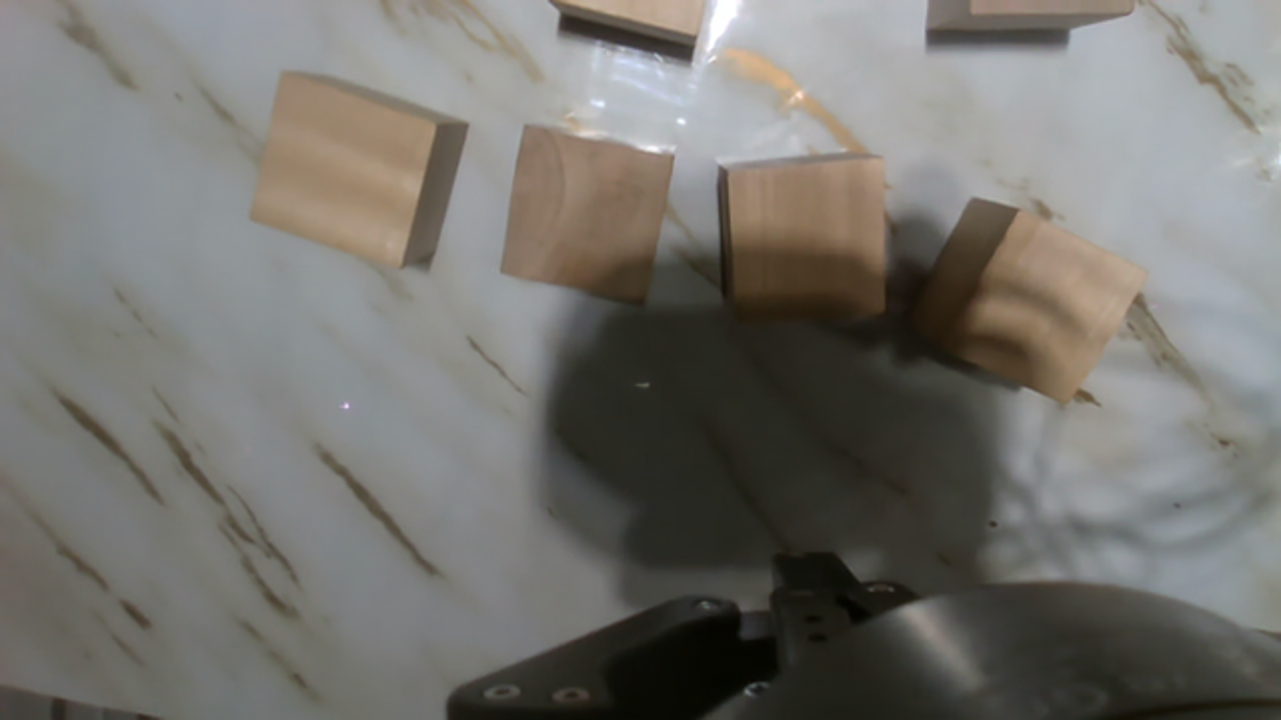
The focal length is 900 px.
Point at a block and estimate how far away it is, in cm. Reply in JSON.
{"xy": [363, 153], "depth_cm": 34.3}
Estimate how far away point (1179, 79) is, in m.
0.386
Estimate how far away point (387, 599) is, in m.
0.455
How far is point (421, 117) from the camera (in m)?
0.343
